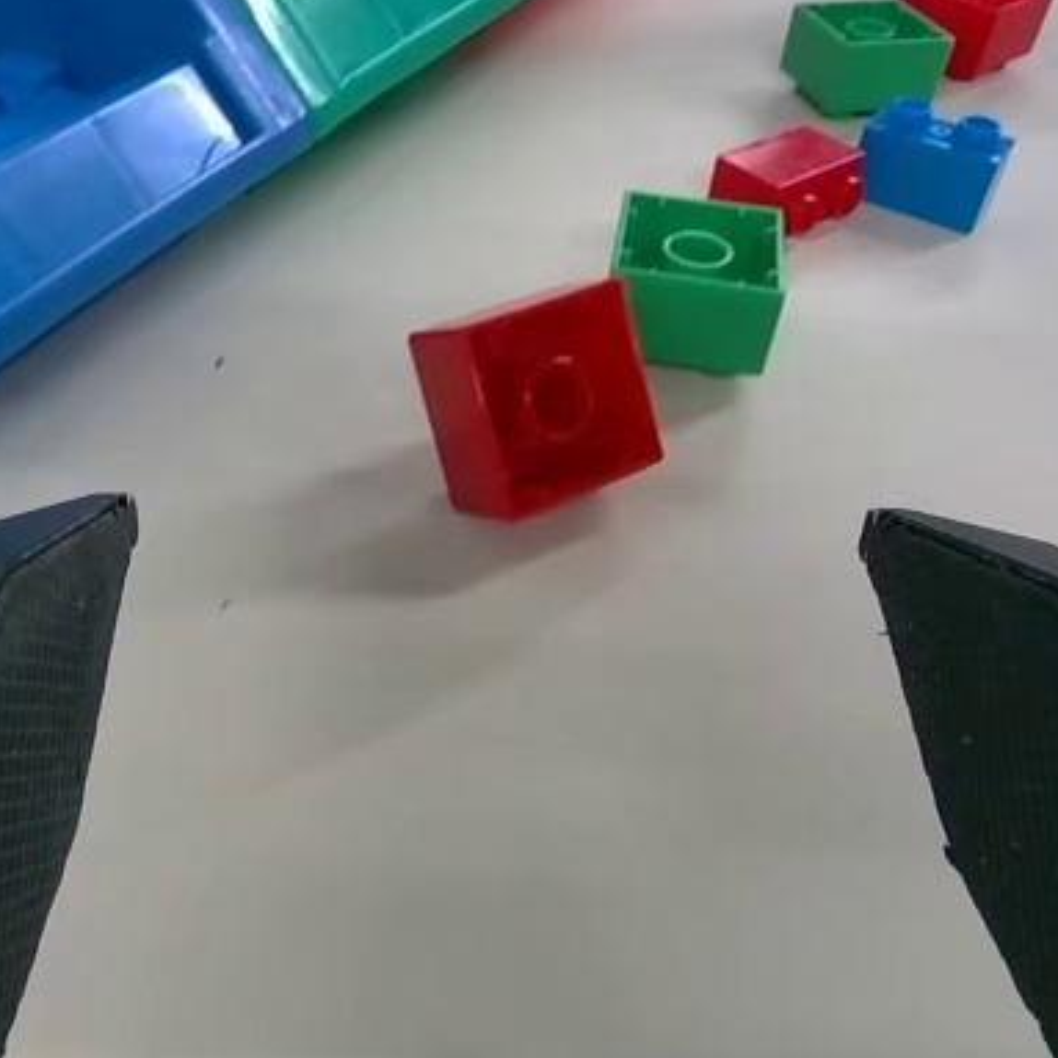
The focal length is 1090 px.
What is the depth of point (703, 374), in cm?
22.3
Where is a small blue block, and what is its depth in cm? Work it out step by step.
Position in the image: (932, 169)
Opposite edges: (864, 139), (995, 181)
Span in the image = √((995 - 864)² + (181 - 139)²) = 138 px
Actual span ≈ 3.2 cm
Depth = focal length × actual span / span in the image = 1090 × 3.2 / 138 = 25.3 cm
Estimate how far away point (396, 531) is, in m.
0.190
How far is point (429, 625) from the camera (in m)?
0.175
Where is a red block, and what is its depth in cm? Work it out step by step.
Position in the image: (540, 399)
Opposite edges: (435, 432), (643, 377)
Span in the image = √((643 - 435)² + (432 - 377)²) = 215 px
Actual span ≈ 3.6 cm
Depth = focal length × actual span / span in the image = 1090 × 3.6 / 215 = 18.3 cm
